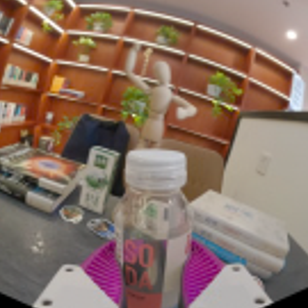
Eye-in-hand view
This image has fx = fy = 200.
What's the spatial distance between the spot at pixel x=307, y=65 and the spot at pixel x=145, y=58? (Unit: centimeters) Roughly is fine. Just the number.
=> 216
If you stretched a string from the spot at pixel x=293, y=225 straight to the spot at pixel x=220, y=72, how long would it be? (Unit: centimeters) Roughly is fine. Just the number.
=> 213
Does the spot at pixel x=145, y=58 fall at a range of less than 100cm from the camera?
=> No
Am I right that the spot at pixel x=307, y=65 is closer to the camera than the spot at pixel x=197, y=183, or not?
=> No
